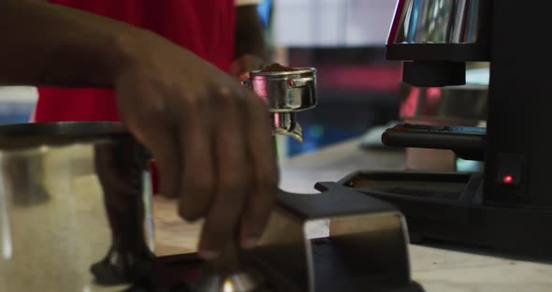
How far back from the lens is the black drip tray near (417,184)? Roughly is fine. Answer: It's roughly 97 centimeters from the lens.
